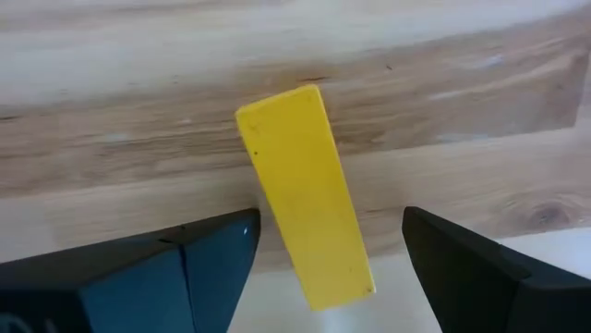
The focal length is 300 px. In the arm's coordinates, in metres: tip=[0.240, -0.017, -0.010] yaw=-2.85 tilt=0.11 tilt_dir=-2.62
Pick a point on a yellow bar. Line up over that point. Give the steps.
Yellow bar: at (305, 193)
Spot straight below the gripper: (326, 222)
Gap right in the picture ≈ -0.010 m
Gap up in the picture ≈ 0.016 m
Picture right, in the arm's axes = (cos(yaw), sin(yaw)) = (cos(-2.85), sin(-2.85)) = (-0.958, -0.287)
Picture up, in the arm's axes = (-sin(yaw), cos(yaw)) = (0.287, -0.958)
Move = gap right × picture right + gap up × picture up = -0.010 × (-0.958, -0.287) + 0.016 × (0.287, -0.958) = (0.014, -0.012) m
Goal = tip + move = (0.240, -0.017) + (0.014, -0.012) = (0.254, -0.029) m
Length of the move = √(0.014² + (-0.012)²) = 0.018 m
Lined up already (within 0.02 m)? 0.018 < 0.02, so yes
